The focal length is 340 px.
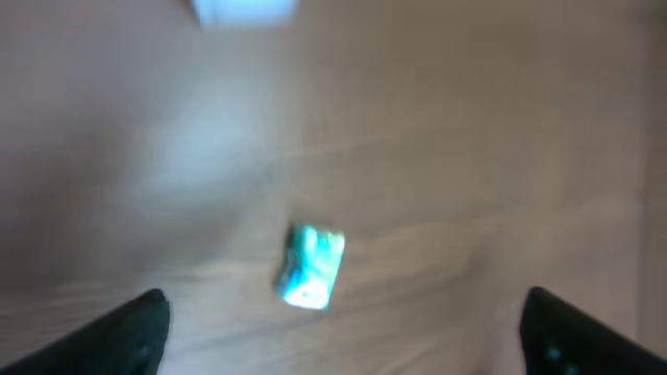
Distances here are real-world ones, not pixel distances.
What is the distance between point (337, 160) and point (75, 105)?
8.97 inches

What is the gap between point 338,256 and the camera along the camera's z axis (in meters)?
0.34

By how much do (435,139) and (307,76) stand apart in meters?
0.18

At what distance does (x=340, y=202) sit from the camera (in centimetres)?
36.7

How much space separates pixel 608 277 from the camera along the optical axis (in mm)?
679

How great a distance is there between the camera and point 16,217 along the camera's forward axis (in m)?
0.24

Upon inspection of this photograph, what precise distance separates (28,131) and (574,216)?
74.8 cm

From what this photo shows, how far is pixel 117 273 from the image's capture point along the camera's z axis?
27.1cm

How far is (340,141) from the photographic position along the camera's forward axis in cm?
36.2

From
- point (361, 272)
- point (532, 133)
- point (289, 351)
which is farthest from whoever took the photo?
point (532, 133)

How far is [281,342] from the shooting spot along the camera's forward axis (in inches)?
13.58

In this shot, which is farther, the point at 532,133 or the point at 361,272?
the point at 532,133

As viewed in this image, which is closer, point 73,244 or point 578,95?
point 73,244

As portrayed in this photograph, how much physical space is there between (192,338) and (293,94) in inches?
9.66

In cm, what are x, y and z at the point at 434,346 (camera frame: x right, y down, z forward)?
(13.3, 21.1, 45.1)

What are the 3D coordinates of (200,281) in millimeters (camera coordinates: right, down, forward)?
(-121, 84, 303)

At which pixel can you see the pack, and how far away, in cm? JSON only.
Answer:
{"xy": [311, 267], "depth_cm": 31.8}

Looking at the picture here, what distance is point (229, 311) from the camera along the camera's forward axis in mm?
317
